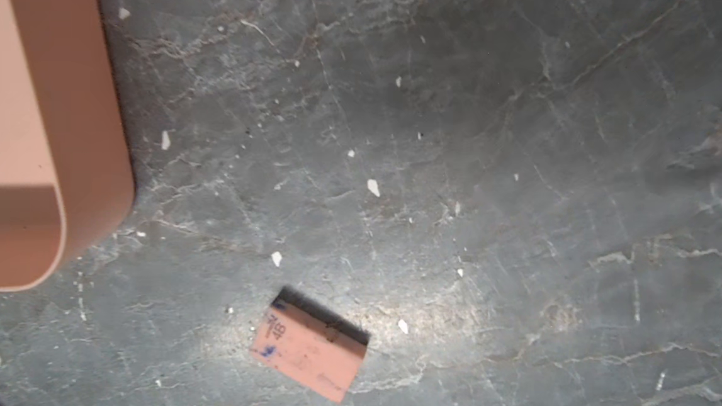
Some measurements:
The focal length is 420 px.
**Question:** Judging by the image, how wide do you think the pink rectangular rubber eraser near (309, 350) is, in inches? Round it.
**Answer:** 2 inches

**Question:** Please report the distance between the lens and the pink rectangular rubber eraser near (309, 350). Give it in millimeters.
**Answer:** 181 millimeters

